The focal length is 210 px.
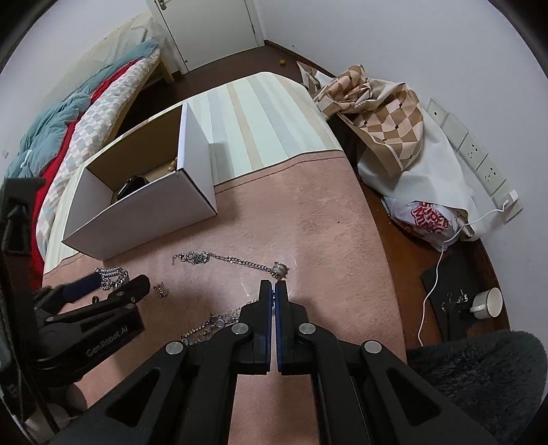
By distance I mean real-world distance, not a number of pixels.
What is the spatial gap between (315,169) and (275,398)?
212 mm

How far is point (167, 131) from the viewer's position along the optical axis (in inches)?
8.52

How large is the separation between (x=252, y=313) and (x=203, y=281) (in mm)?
101

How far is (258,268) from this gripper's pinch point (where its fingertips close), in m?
0.05

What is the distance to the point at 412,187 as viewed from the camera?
0.50m

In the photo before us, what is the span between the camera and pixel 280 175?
0.692 feet

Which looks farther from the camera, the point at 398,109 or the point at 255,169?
the point at 398,109

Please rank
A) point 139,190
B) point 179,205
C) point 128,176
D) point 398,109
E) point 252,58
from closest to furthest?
point 139,190 < point 179,205 < point 128,176 < point 398,109 < point 252,58

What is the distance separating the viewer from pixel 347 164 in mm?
211

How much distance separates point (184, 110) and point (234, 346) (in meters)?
0.22

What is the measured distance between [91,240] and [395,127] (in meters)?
0.74

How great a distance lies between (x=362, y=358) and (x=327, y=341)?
1.5 cm

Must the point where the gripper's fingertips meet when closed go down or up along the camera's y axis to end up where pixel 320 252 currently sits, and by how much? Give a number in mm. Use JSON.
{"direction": "up", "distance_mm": 20}

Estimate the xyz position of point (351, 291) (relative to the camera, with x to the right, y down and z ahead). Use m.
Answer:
(0.062, 0.046, 0.153)

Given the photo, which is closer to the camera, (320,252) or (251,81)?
(320,252)

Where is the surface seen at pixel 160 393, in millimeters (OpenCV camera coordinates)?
(-33, 48, 42)

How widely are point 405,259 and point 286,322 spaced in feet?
2.09

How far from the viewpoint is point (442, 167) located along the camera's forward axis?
1.477ft

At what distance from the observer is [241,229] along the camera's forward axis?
0.19 metres

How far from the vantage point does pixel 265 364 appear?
0.07m

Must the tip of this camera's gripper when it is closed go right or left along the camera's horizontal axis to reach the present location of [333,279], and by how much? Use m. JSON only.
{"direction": "right", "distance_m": 0.047}

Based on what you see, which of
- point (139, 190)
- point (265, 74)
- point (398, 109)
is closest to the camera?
point (139, 190)

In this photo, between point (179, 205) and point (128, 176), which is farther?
point (128, 176)

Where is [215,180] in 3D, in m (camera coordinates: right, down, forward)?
(-0.063, -0.058, 0.225)

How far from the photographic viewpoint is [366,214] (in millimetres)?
182

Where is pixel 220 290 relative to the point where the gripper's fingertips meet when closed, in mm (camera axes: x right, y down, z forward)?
(-46, 13, 42)

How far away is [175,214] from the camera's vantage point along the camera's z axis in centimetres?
18.1
